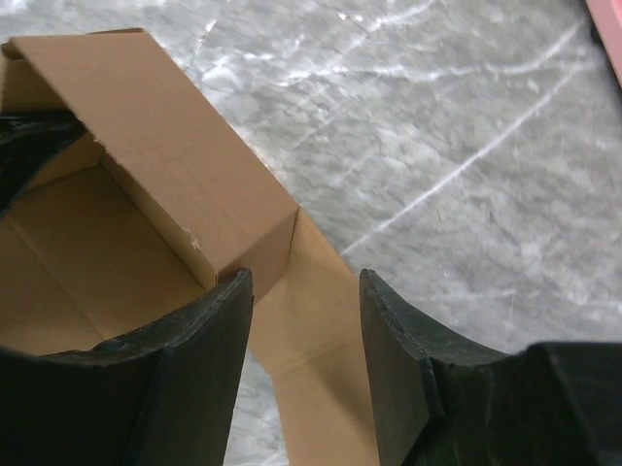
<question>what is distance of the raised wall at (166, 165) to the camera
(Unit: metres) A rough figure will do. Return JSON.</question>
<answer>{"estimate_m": 0.14}</answer>
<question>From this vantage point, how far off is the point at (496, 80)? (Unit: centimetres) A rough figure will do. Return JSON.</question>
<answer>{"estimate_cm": 25}</answer>
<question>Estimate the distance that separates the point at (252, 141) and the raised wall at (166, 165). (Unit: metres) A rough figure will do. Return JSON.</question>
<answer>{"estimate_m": 0.11}</answer>
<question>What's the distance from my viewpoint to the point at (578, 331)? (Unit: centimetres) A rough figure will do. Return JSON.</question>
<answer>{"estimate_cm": 24}</answer>
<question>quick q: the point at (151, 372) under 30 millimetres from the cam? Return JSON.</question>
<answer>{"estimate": false}</answer>
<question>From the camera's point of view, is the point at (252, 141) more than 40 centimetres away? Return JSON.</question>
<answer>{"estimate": false}</answer>
